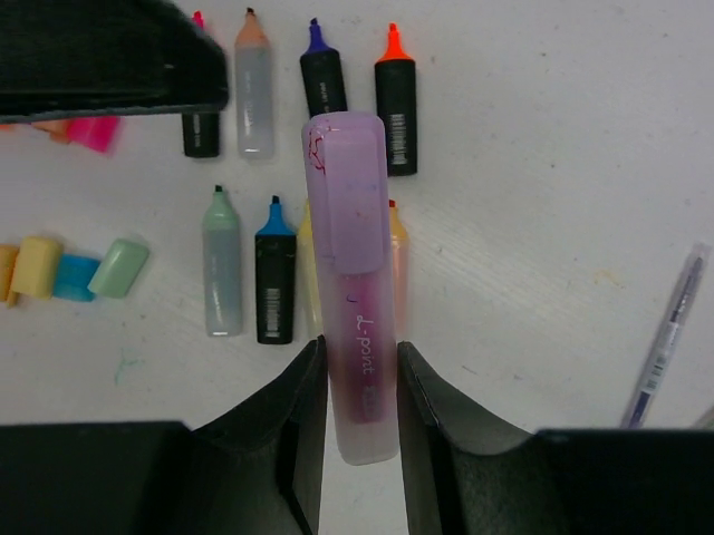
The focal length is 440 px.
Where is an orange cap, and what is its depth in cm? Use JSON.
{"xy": [395, 52], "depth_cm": 28.3}
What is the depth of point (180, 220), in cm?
30.8
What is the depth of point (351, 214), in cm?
12.1
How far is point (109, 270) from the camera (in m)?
0.29
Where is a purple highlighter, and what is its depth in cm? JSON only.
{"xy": [343, 142], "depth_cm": 11.5}
